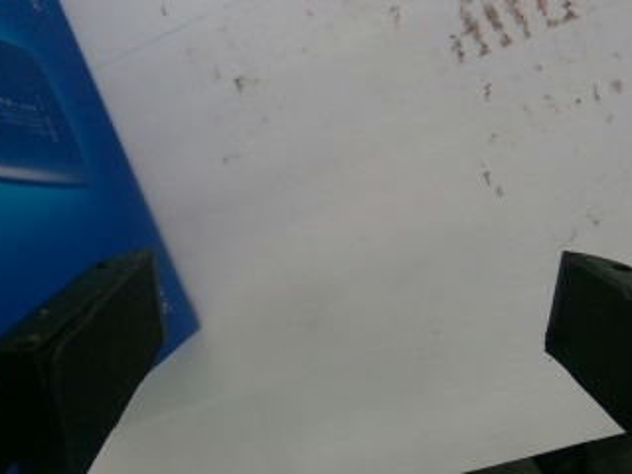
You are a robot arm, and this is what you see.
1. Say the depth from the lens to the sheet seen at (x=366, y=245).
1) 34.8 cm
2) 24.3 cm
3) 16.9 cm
2
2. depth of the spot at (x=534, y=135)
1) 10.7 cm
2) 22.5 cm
2
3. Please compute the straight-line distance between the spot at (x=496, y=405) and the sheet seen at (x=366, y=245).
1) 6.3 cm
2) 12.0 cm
2
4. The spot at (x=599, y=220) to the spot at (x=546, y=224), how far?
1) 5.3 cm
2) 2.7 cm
2
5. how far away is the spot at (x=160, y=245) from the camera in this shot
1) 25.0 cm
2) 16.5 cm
1
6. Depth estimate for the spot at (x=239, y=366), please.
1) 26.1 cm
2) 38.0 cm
1
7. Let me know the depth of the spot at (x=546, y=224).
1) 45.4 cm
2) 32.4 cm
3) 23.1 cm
3
